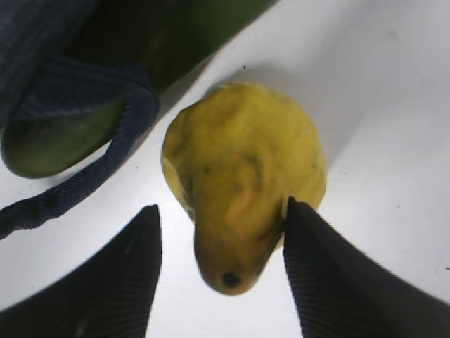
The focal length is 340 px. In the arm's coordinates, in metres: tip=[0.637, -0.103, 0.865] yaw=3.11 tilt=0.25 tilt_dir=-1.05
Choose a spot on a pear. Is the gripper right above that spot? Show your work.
Pear: at (242, 191)
Spot straight below the gripper: (223, 228)
Gap right in the picture ≈ 0.007 m
Gap up in the picture ≈ 0.016 m
Picture right, in the arm's axes = (cos(yaw), sin(yaw)) = (cos(3.11), sin(3.11)) = (-1.000, 0.032)
Picture up, in the arm's axes = (-sin(yaw), cos(yaw)) = (-0.032, -1.000)
Move = gap right * picture right + gap up * picture up = 0.007 * (-1.000, 0.032) + 0.016 * (-0.032, -1.000) = (-0.008, -0.016) m
New position = tip + move = (0.637, -0.103) + (-0.008, -0.016) = (0.629, -0.119) m
Distance to move = sqrt((-0.008)^2 + (-0.016)^2) = 0.018 m
Lined up (within 0.02 m)? 0.018 < 0.02, so yes
